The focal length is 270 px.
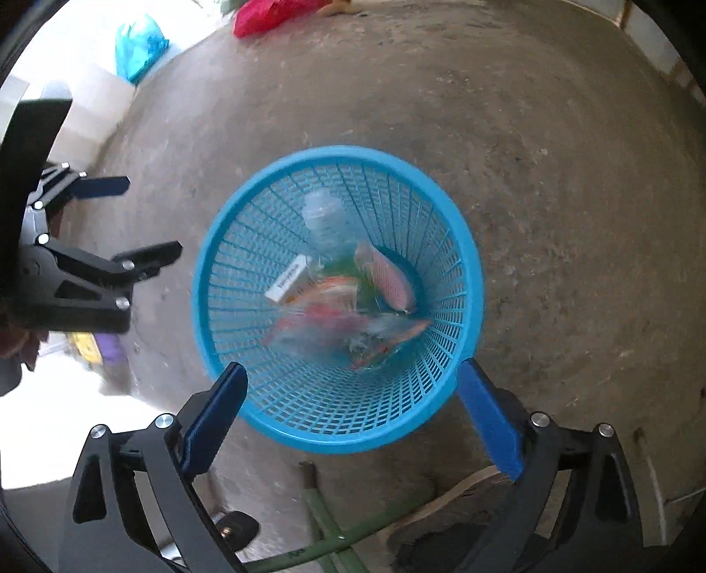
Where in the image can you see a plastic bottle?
[324,225]

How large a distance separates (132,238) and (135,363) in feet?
1.126

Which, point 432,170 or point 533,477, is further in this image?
point 432,170

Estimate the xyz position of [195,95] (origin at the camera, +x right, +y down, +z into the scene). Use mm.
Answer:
(-488, -622, 583)

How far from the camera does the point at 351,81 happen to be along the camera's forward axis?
1.415 ft

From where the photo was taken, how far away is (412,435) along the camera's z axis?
34.1 cm

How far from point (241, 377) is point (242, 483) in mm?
486

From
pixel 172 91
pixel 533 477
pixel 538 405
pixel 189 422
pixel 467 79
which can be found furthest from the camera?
pixel 172 91

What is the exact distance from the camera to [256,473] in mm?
399

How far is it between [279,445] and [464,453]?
0.294 metres

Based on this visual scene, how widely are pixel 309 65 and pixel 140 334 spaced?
76.9cm

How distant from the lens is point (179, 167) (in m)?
0.537

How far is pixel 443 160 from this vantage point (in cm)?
37.0

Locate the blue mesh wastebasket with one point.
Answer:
[446,229]

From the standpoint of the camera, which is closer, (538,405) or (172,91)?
(538,405)

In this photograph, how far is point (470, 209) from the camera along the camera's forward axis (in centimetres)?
35.3

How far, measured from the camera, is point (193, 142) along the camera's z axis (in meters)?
0.536

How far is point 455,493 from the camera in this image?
309 mm

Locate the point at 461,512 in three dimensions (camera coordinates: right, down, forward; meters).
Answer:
(0.166, 0.329, 0.279)
